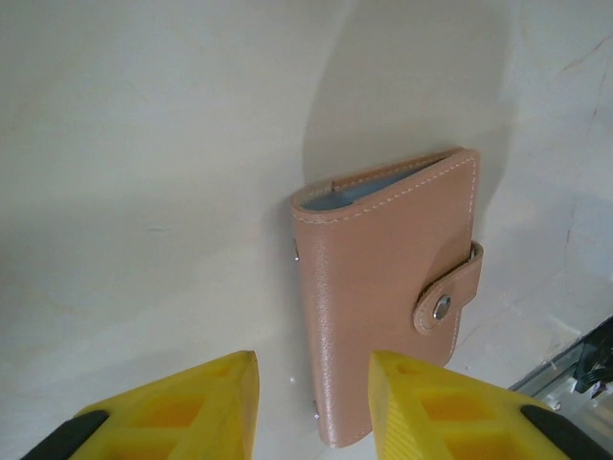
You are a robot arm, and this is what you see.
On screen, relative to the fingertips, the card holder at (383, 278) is higher.
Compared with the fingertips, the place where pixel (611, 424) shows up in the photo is lower.
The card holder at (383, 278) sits 4.0 centimetres from the gripper's fingertips.
